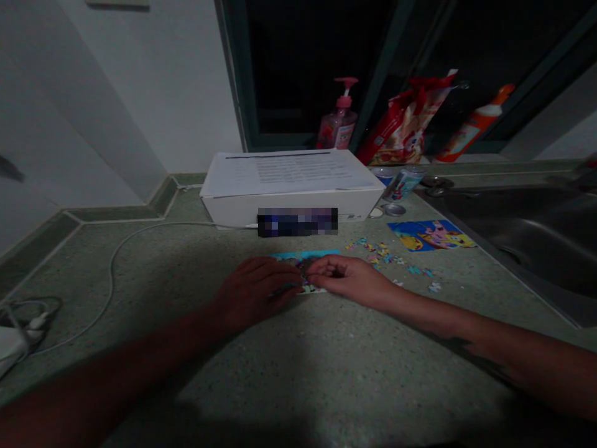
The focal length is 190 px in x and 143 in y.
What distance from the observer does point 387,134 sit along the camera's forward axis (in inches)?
20.57

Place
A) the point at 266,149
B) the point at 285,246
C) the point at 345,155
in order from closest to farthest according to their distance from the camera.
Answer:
the point at 285,246 < the point at 345,155 < the point at 266,149

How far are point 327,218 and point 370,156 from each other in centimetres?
34.9

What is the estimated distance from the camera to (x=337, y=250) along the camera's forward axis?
39.7 cm

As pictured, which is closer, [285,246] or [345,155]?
[285,246]

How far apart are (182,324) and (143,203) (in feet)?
1.109

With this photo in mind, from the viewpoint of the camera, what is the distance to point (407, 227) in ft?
1.514

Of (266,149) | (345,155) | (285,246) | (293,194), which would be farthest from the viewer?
(266,149)

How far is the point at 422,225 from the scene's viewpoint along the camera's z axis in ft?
1.543

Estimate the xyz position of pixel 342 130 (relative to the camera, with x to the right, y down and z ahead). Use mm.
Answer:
(111, -315, 500)

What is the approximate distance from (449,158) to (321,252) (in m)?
0.609

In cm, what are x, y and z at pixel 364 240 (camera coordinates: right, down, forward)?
(14.0, 4.6, 42.1)

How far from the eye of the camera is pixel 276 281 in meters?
0.243

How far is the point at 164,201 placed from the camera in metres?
0.466

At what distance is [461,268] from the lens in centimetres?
38.1

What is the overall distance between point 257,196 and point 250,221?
73 mm

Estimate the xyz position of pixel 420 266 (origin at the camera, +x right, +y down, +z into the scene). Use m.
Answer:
(0.228, 0.105, 0.381)

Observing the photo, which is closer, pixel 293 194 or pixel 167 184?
pixel 293 194

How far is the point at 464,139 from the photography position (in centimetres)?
58.9

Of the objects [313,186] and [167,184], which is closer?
[313,186]

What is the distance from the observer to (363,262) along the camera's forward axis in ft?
0.917

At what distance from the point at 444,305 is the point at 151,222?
1.838 feet

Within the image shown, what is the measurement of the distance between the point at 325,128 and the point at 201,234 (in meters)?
0.462
